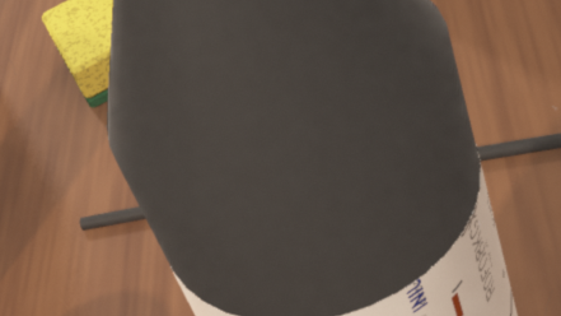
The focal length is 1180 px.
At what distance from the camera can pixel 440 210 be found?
0.248m

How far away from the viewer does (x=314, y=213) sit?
9.04 inches

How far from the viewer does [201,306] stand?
267mm

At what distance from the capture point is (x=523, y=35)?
525mm

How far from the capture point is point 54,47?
62.0cm

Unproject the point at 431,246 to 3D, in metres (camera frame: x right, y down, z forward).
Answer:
(0.031, 0.018, 0.250)

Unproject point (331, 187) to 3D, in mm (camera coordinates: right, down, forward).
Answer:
(10, 6, 226)

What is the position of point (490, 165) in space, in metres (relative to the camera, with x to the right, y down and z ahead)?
(0.082, 0.003, 0.477)

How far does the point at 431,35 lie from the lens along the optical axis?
24.0 cm

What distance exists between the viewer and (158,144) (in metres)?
0.232

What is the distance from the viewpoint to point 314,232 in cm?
23.3

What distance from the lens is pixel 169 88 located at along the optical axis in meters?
0.224
